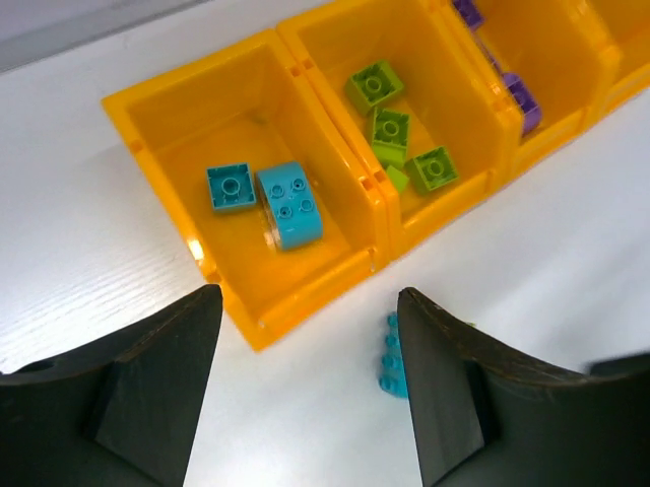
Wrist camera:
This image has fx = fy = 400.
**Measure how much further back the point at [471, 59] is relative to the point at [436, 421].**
Approximately 190 mm.

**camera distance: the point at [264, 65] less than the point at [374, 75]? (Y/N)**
Y

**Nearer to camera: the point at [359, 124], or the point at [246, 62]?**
The point at [246, 62] is closer.

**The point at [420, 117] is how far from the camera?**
Looks like 348 mm.

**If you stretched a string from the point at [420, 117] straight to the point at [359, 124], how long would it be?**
Just about 58 mm.

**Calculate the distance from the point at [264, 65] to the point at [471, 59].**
Straight line: 150 mm.

